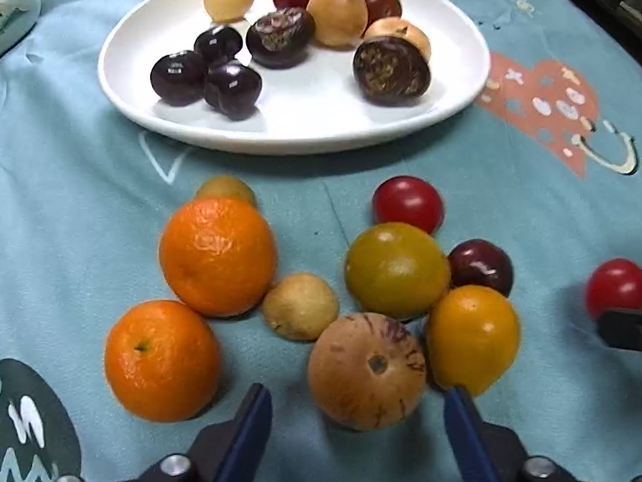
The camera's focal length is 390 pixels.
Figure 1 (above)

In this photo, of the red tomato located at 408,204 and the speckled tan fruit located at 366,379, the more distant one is the red tomato.
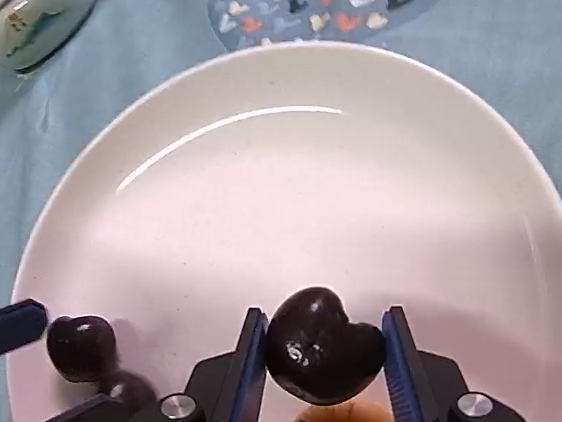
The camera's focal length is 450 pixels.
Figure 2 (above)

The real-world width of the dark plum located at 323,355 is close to 0.032 m.
